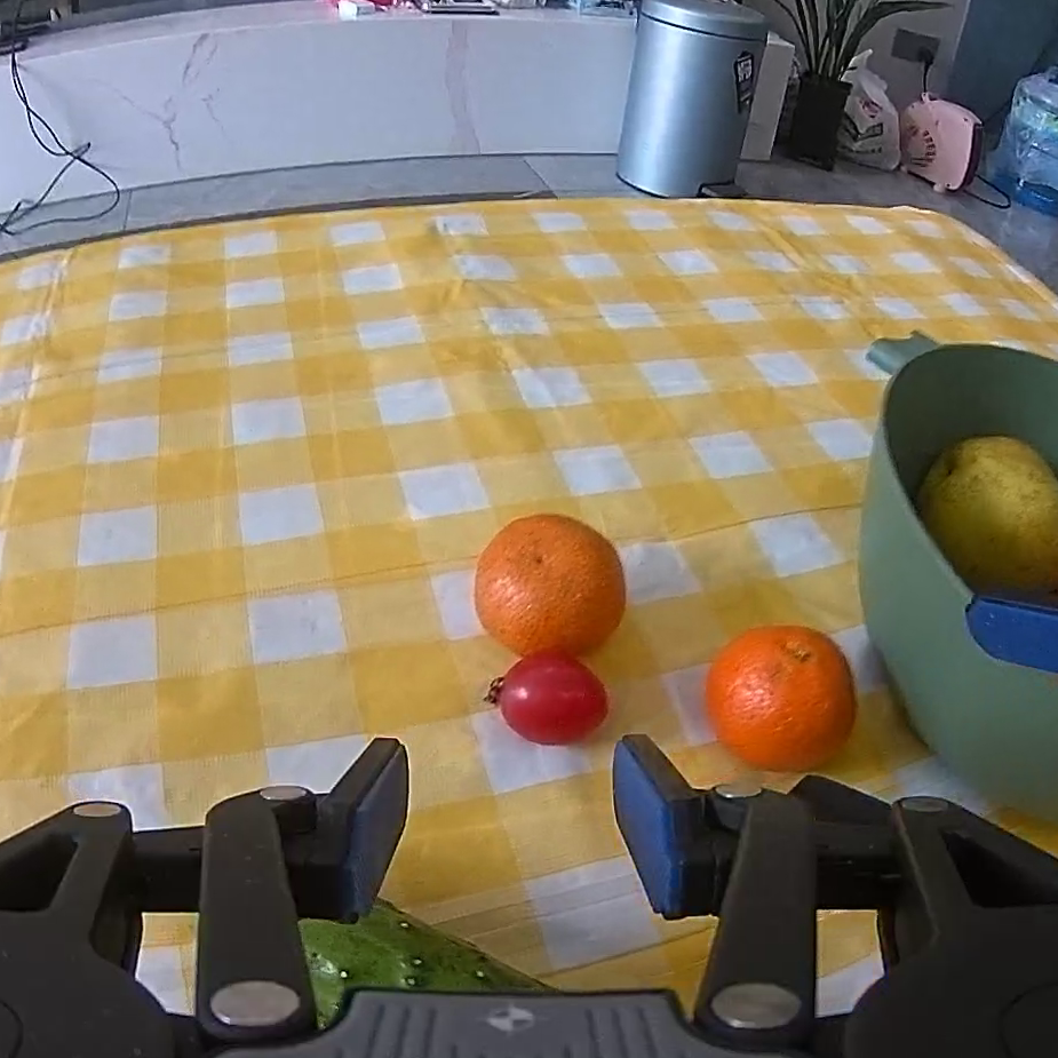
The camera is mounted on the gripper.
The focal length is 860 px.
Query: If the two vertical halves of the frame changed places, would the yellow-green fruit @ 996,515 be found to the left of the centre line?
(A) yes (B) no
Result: A
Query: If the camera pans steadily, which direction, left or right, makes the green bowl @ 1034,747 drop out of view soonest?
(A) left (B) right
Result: A
